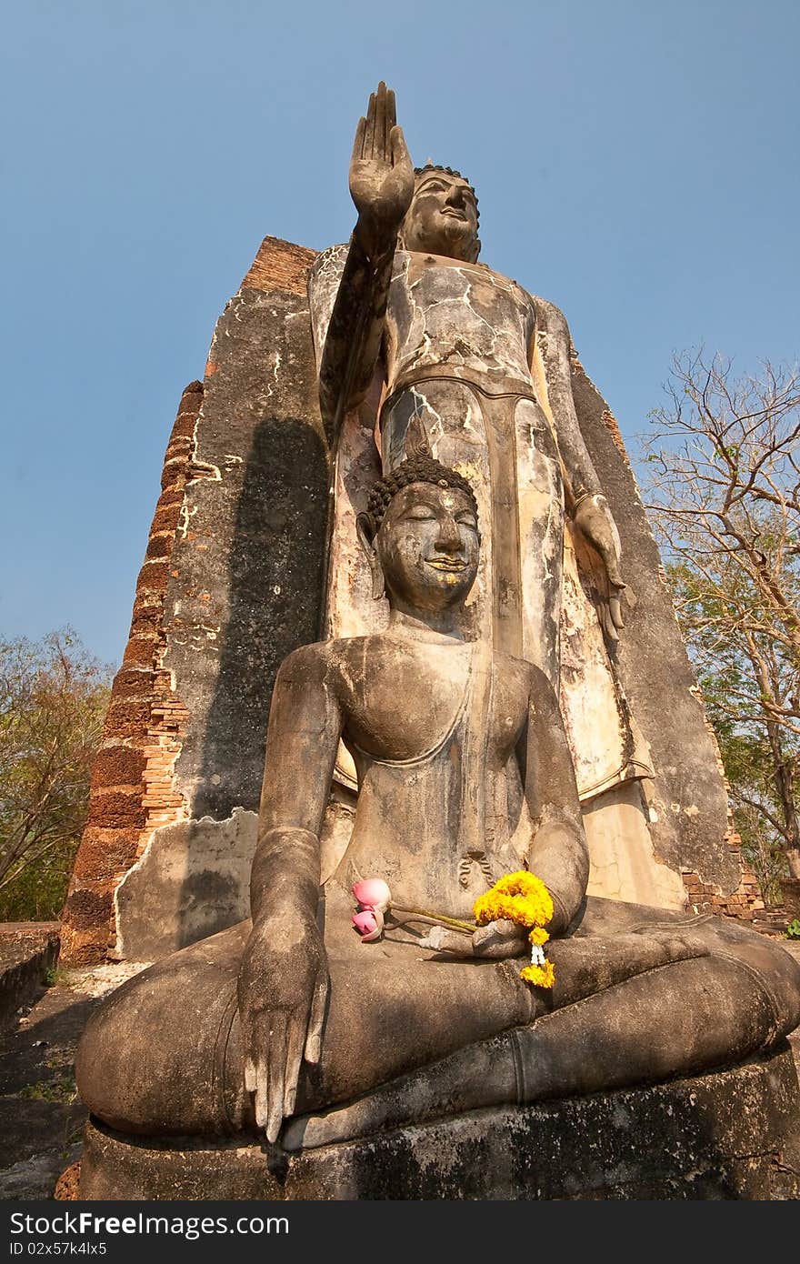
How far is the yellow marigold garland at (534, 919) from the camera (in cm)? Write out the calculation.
Edges: (527, 871), (527, 984)
Real size ~ 27.9 cm
Apparent size = 984 - 871 = 113 px
Focal length ~ 830 px
Depth = focal length * real size / apparent size = 830 * 27.9 / 113 = 204.9 cm
